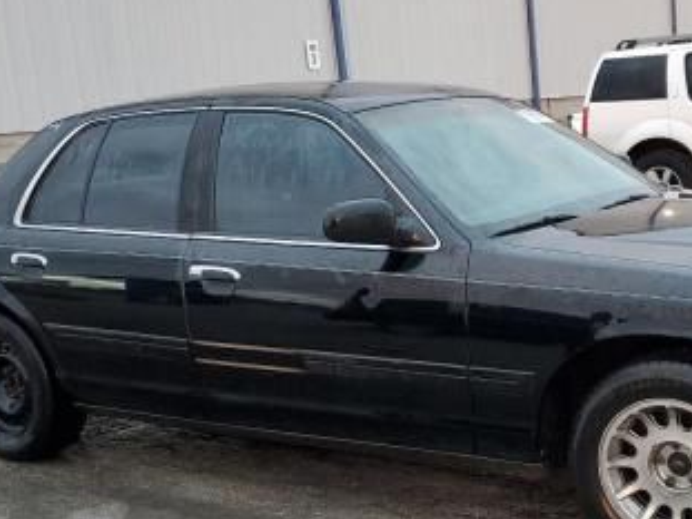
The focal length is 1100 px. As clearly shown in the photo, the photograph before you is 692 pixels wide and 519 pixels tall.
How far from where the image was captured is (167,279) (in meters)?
4.30

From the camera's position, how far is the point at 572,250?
3482mm

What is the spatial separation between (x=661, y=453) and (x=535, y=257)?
0.74m

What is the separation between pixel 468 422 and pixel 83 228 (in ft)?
6.39

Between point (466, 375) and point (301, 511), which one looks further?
point (301, 511)

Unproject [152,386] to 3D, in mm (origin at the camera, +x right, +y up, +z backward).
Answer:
(-762, -506, -4455)

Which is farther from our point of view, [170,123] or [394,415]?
[170,123]

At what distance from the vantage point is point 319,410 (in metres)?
3.97

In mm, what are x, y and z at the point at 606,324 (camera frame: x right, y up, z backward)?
(794, -196, -3286)

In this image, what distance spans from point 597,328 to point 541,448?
50 centimetres

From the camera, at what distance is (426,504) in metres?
4.18

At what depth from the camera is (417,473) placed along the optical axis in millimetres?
4520

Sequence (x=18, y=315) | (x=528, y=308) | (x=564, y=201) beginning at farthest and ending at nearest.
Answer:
(x=18, y=315) → (x=564, y=201) → (x=528, y=308)

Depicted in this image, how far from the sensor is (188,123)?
176 inches

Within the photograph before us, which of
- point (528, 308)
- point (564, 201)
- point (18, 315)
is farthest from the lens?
point (18, 315)

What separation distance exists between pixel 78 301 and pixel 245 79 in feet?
34.6

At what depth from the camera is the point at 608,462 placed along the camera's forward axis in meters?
3.38

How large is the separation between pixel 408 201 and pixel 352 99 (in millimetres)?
613

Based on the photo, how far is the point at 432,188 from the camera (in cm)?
381

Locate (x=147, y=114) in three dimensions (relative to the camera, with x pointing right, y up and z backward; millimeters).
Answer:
(-804, 590, -4662)

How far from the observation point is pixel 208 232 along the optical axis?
426 centimetres

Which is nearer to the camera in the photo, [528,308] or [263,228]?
[528,308]

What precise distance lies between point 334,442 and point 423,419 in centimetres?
43
